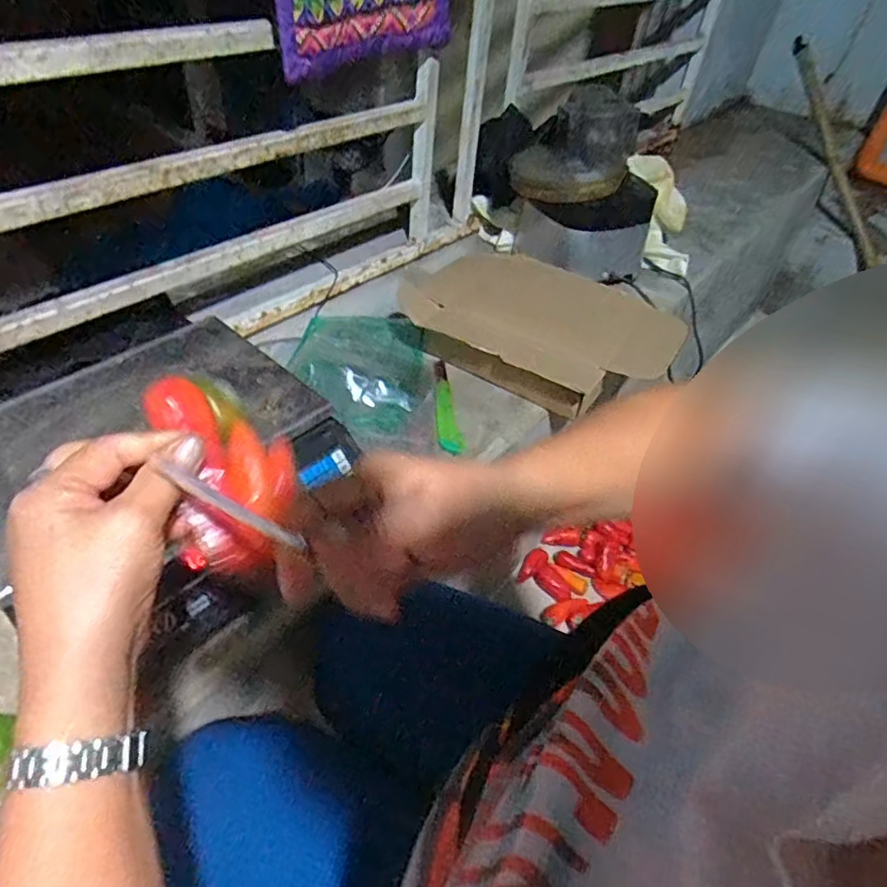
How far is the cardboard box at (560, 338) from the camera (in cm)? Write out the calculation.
Opposite edges: (419, 270), (640, 380)
Physical size ~ 37.9 cm
Size in pixels = sqrt((640 - 419)**2 + (380 - 270)**2) = 247 px
Focal length ~ 600 px
Depth = focal length * physical size / size in pixels = 600 * 37.9 / 247 = 92.1 cm
